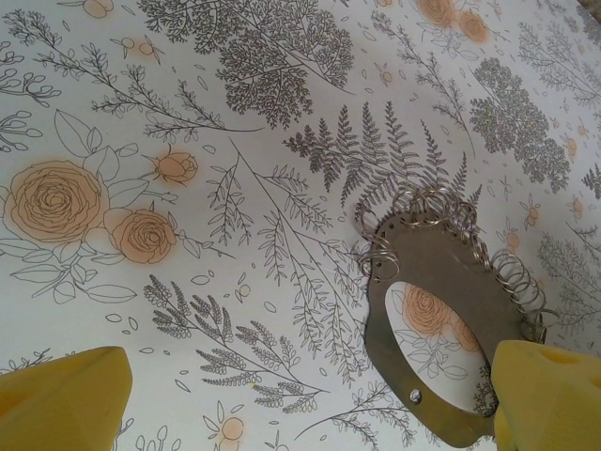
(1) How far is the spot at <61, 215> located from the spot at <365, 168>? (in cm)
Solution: Roughly 17.1 centimetres in a straight line.
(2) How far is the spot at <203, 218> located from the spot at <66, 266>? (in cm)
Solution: Roughly 6.6 centimetres in a straight line.
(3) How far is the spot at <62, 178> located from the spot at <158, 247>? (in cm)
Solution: Roughly 5.4 centimetres in a straight line.
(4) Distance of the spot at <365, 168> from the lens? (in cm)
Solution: 23.9 centimetres, roughly.
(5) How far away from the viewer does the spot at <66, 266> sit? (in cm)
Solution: Around 16.4 centimetres.
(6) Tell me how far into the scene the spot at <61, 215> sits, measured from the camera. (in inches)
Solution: Somewhere near 6.6 inches.
